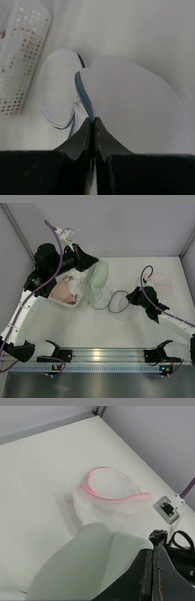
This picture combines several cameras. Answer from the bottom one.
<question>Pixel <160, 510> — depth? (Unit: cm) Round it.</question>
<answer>Depth: 44 cm.</answer>
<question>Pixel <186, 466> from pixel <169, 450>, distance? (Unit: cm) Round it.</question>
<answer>Roughly 8 cm in a straight line.</answer>
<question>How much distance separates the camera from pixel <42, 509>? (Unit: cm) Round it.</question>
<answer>Maybe 69 cm.</answer>
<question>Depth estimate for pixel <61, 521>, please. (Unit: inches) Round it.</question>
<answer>The depth is 27 in.</answer>
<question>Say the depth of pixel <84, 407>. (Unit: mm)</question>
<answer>Close to 946 mm.</answer>
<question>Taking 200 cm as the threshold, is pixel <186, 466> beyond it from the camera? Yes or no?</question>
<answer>no</answer>
